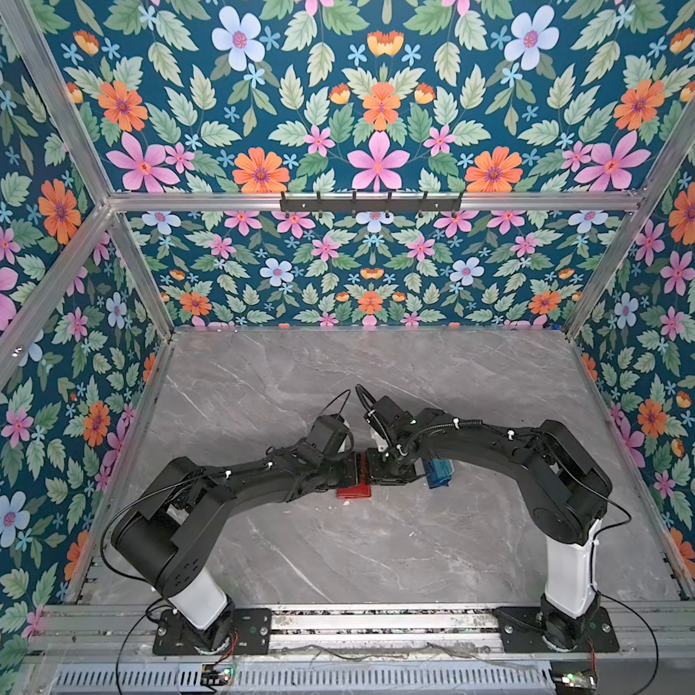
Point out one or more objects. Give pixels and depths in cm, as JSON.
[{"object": "aluminium mounting rail", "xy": [313, 633], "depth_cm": 76.9}]
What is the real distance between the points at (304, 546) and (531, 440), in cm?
52.1
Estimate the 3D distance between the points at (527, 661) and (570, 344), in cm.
86.7
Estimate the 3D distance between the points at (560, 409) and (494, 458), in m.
0.59
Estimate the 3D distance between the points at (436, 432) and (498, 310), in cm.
68.5
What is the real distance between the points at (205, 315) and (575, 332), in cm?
108.8
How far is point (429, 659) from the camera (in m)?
0.73
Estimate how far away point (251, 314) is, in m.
1.24
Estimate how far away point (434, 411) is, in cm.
72.4
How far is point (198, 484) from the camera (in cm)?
51.6
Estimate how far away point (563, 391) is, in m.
1.09
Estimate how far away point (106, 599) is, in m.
0.80
